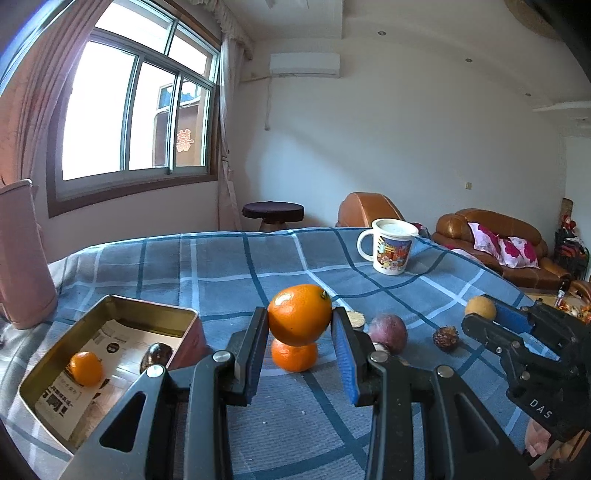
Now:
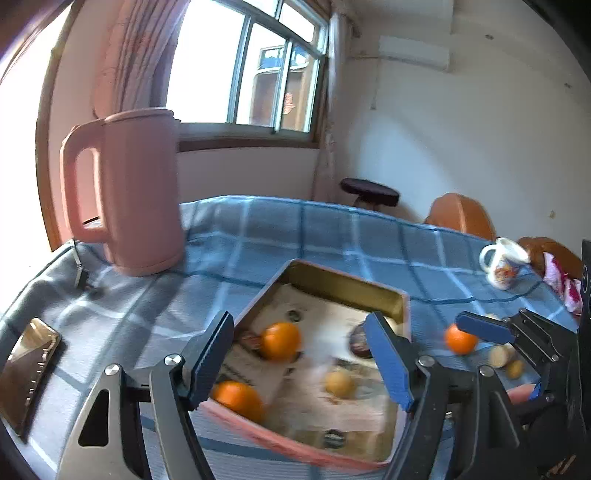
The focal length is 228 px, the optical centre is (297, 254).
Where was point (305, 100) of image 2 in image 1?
[200, 134]
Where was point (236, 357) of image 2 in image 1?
[62, 382]
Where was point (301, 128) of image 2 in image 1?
[199, 162]
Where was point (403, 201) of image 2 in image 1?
[309, 213]
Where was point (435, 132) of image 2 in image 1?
[331, 138]
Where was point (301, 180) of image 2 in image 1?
[204, 215]
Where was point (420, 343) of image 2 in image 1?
hidden
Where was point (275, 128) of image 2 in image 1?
[170, 168]
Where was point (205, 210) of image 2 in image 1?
[71, 264]
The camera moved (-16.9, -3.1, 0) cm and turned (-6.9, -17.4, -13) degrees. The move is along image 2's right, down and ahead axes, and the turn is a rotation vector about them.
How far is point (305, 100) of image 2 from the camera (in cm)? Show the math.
Match in image 1: (200, 134)
Lens distortion: too large to triangulate
Depth by eye ≈ 196.6 cm
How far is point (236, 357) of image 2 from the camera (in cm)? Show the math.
Match in image 1: (62, 382)
Lens distortion: too large to triangulate
Depth by eye ≈ 19.0 cm
